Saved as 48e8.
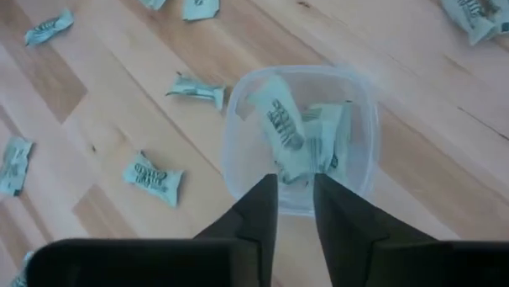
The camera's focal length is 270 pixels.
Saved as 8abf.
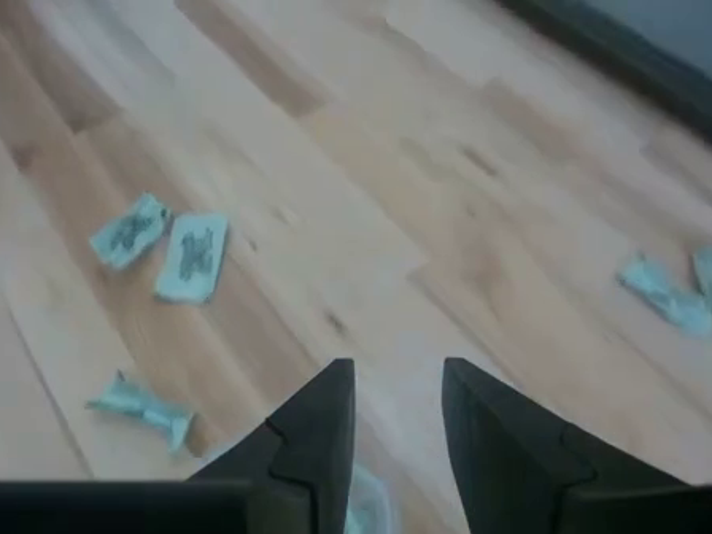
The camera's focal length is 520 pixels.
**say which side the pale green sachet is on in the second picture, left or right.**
left

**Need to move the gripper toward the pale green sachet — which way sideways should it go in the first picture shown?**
left

